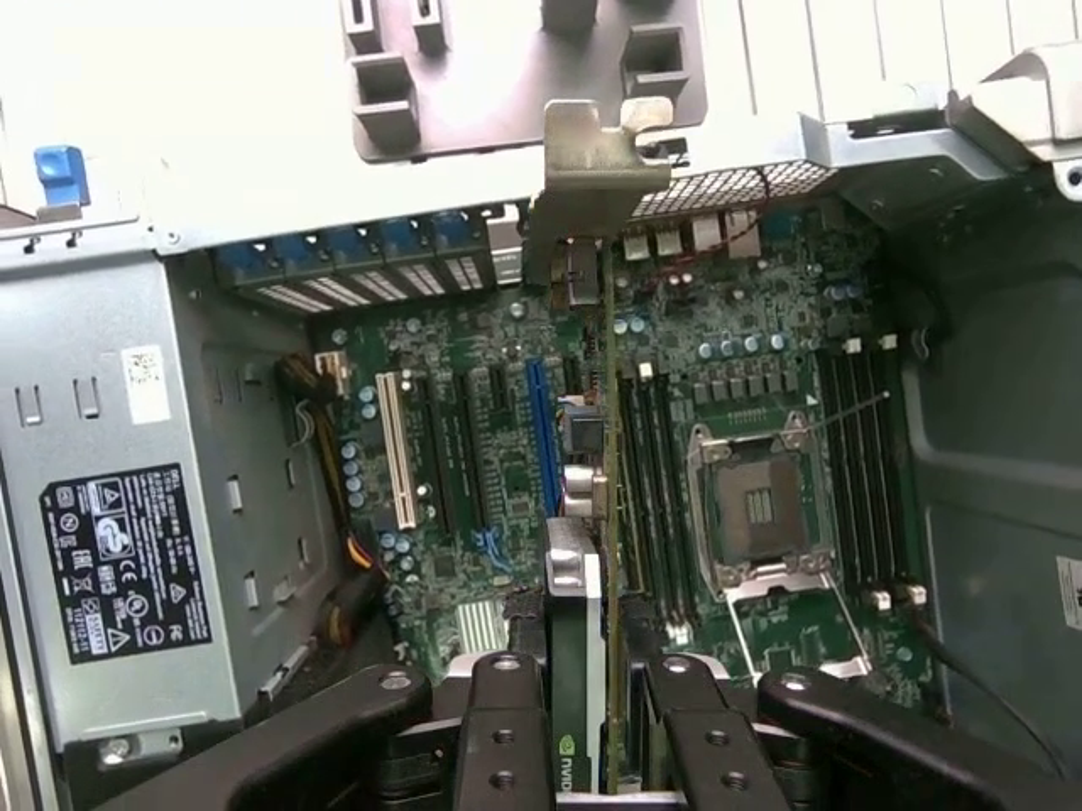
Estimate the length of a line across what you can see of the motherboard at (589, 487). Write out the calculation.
Physical size ≈ 31.7 cm
Edges: (353, 514), (906, 452)
Apparent size = √((906 − 353)² + (514 − 452)²) = 556 px
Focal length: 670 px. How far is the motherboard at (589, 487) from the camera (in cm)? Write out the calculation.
Depth = focal length × physical size ÷ apparent size = 670 × 31.7 ÷ 556 = 38.2 cm
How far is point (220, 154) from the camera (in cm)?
38.1
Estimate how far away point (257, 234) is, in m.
0.22
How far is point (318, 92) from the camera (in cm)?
38.2
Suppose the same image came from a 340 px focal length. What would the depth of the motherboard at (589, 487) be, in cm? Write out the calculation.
Depth = focal length × physical size ÷ apparent size = 340 × 31.7 ÷ 556 = 19.4 cm
